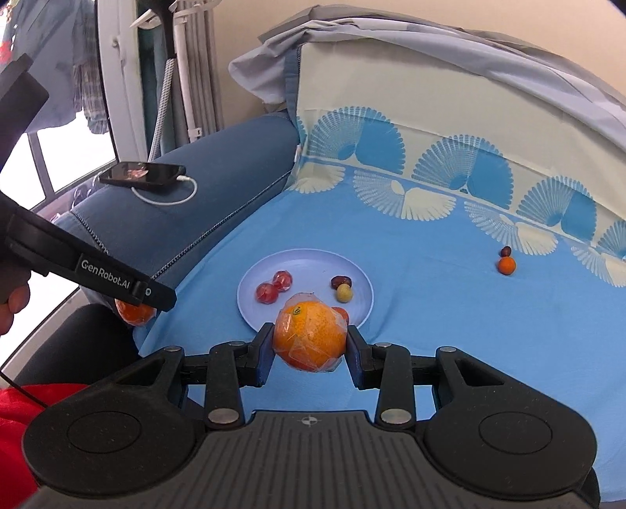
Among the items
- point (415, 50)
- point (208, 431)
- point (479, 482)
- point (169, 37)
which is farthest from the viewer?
point (169, 37)

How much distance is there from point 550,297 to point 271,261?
525 mm

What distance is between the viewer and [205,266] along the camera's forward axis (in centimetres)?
47.1

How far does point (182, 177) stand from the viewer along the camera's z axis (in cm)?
41.8

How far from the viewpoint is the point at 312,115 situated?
0.718 metres

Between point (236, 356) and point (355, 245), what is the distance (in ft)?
1.537

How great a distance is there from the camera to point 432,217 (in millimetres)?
618

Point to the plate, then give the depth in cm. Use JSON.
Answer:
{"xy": [313, 261], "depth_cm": 49.0}

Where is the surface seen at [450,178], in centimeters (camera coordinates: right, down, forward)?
(35.0, -21.1, 65.7)

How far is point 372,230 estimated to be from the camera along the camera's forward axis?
0.585 m

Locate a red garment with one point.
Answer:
[15,426]

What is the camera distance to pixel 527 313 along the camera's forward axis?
0.393m

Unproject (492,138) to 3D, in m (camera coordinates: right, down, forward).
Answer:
(0.443, -0.302, 0.566)

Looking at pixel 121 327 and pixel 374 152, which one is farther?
pixel 374 152

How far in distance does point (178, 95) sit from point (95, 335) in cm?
80.5

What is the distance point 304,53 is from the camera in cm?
65.4

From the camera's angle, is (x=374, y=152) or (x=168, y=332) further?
(x=374, y=152)

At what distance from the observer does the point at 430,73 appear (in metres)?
0.557

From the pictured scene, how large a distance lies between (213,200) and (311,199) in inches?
10.22
